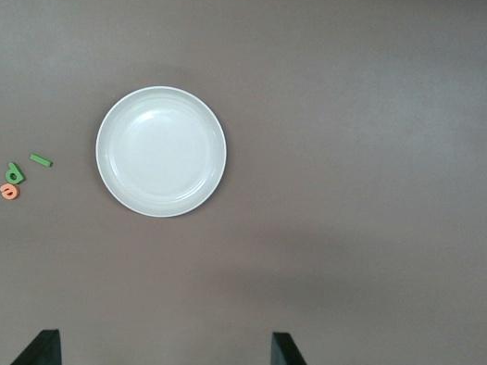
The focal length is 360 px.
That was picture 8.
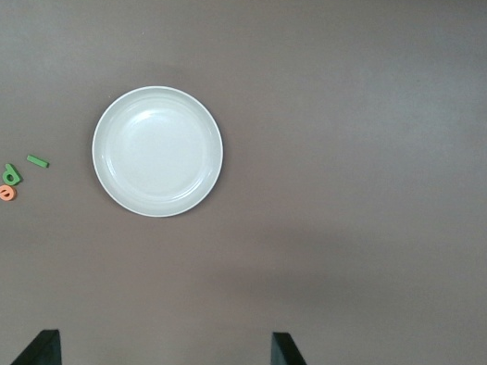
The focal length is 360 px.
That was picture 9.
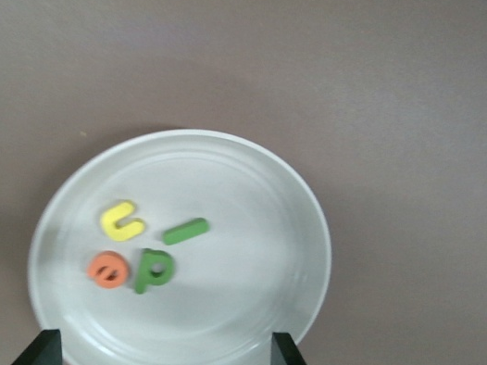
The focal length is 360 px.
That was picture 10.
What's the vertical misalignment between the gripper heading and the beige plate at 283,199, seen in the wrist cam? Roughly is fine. up: 6 cm
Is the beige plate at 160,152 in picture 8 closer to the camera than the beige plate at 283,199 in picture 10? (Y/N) N
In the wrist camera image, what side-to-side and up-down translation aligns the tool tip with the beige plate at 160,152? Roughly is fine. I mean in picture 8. left: 4 cm / up: 10 cm
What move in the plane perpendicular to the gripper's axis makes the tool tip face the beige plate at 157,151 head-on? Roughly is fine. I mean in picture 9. left: 4 cm / up: 10 cm
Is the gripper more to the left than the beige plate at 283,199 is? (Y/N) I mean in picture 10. Y
